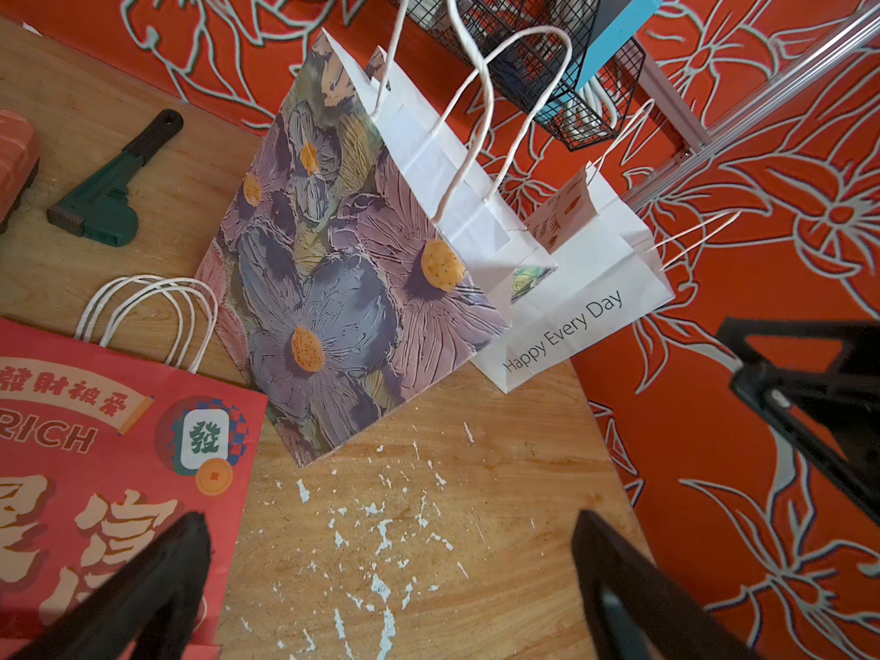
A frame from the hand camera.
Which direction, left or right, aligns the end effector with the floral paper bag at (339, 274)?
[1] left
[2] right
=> 1
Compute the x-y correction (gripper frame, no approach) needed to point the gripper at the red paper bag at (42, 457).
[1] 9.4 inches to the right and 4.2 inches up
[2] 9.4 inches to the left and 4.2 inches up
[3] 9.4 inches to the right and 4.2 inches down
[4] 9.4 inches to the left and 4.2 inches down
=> 4
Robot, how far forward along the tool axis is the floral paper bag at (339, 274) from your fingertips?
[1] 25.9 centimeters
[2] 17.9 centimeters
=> 2
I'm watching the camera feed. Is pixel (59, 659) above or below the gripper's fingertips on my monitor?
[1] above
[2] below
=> 2
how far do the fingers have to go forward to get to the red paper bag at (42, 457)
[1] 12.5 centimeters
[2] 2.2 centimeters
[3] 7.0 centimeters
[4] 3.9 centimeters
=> 1
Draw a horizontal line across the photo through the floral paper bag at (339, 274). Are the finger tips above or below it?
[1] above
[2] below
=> 2
